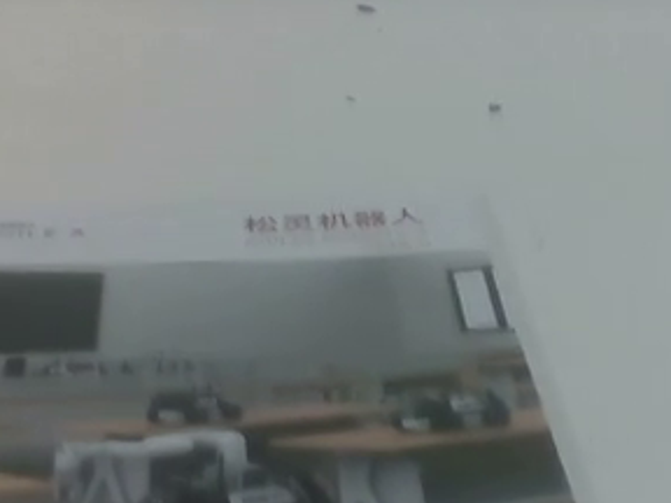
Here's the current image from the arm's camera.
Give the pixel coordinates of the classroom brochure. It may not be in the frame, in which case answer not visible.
(159, 485)
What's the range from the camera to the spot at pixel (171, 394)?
0.430 meters
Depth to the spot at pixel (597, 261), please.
0.502 meters
